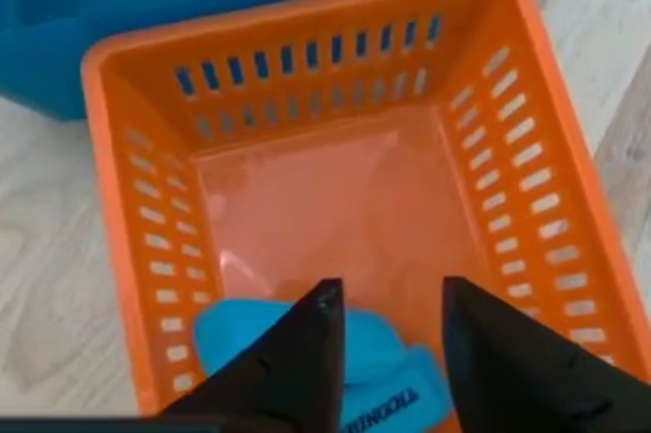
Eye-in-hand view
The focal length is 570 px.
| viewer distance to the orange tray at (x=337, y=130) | 0.19 metres |
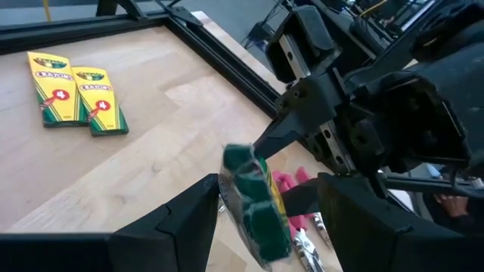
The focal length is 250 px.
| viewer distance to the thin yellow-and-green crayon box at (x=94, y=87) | 0.29 metres |
